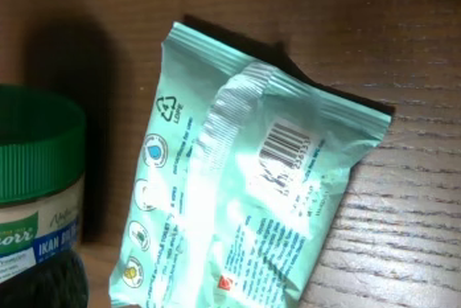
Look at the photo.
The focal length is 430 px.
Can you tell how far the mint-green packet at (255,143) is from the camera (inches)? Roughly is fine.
Approximately 6 in.

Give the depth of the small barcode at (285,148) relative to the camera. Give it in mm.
It's roughly 140 mm from the lens.

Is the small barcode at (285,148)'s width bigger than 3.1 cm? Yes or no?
no

